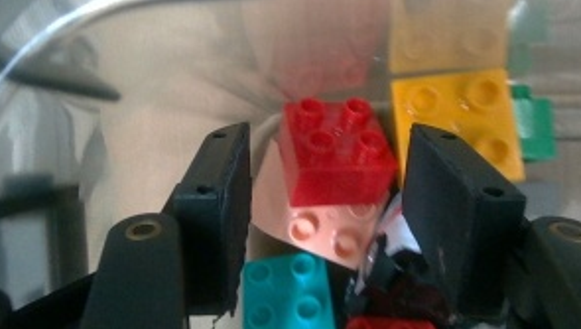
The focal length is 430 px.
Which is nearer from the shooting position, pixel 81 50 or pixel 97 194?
pixel 81 50

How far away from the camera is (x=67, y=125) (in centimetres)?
6.7

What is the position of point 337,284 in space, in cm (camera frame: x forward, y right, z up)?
(15.8, 1.7, -4.3)

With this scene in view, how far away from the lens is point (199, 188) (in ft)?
0.252

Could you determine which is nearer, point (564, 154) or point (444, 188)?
point (444, 188)

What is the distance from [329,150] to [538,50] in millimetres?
101

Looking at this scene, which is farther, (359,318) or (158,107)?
(158,107)

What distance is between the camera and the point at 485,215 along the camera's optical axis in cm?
7.2

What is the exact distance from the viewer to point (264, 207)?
0.527 ft

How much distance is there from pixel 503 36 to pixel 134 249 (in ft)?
0.514

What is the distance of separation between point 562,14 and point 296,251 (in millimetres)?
139

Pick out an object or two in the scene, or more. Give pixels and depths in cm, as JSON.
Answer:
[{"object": "pink brick", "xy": [318, 223], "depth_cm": 15.3}, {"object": "yellow brick", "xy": [461, 117], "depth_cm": 11.8}, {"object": "red brick", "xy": [337, 150], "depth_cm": 13.2}, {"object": "teal brick", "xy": [288, 292], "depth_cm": 15.1}]

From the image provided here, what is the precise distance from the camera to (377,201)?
0.465 feet

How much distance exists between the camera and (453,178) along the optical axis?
7.9 centimetres

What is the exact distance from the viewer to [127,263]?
0.062 m

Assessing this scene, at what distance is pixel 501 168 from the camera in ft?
0.381

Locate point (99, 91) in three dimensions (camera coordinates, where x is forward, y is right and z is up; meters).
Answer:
(0.068, -0.031, 0.012)
